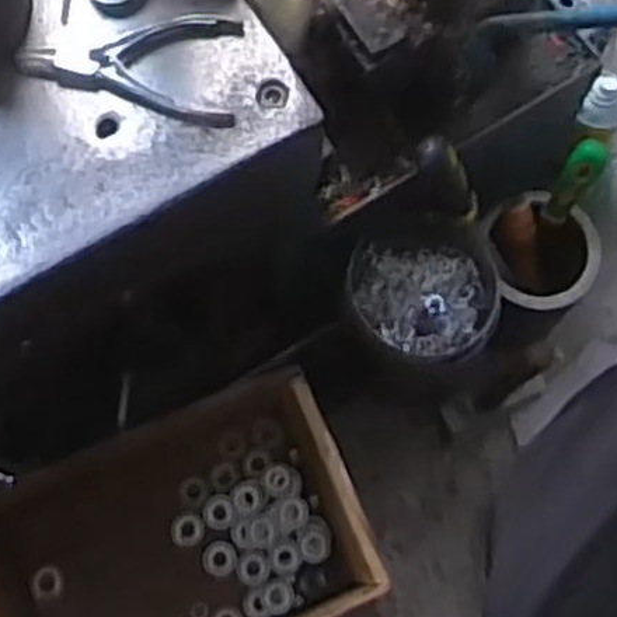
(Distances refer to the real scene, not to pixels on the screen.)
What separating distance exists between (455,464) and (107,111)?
1.746 feet

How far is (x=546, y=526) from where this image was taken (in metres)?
0.531

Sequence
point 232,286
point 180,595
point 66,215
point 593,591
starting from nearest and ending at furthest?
point 593,591 → point 66,215 → point 232,286 → point 180,595

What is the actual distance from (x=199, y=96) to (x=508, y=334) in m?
0.487

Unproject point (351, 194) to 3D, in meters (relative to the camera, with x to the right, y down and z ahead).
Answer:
(0.034, -0.091, 0.785)

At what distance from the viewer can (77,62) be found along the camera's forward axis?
605 millimetres

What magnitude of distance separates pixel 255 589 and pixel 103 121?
50.1cm

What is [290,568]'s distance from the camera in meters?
0.910

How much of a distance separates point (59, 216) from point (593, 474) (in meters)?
0.333

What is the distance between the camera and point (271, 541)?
0.935m

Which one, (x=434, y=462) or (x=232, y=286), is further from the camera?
(x=434, y=462)

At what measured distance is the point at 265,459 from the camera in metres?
0.943

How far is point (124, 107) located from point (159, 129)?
0.088 feet

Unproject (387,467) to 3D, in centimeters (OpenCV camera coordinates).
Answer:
(7.6, 15.3, 96.8)

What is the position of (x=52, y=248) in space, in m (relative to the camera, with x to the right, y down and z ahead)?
(-0.151, -0.035, 0.580)

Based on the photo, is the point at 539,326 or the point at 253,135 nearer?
the point at 253,135

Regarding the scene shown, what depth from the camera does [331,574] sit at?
3.027ft

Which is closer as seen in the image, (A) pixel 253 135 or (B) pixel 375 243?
(A) pixel 253 135

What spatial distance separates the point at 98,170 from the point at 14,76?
0.084 meters

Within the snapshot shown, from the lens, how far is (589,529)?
20.30 inches

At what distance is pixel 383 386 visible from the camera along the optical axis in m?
0.985

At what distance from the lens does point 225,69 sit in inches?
24.06

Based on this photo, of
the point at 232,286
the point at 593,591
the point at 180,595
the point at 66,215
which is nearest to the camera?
the point at 593,591
